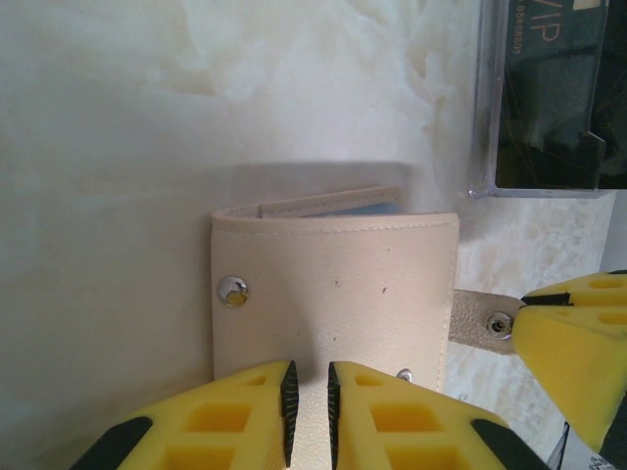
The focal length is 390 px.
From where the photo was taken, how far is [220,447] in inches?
2.28

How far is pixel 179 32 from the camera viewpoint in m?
0.074

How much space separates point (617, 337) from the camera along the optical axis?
0.100 meters

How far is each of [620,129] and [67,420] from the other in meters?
0.208

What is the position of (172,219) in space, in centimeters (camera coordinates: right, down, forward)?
(-2.8, -0.4, 8.0)

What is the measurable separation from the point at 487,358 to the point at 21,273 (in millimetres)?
255

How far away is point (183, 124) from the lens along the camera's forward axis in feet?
0.254

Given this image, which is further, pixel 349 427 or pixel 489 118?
pixel 489 118

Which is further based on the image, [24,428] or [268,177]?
[268,177]

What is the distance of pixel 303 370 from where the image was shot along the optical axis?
9.4cm

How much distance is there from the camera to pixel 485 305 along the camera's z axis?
0.450 ft

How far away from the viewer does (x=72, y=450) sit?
73mm

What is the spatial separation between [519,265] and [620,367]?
0.173 meters

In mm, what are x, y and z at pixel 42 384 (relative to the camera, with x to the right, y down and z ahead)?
(-47, 26, 68)

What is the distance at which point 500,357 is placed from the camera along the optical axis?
0.868 feet

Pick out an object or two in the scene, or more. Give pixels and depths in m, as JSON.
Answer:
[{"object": "card holder", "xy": [332, 283], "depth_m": 0.093}]

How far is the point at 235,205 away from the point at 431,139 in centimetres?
9.1

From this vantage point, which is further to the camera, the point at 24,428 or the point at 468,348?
the point at 468,348
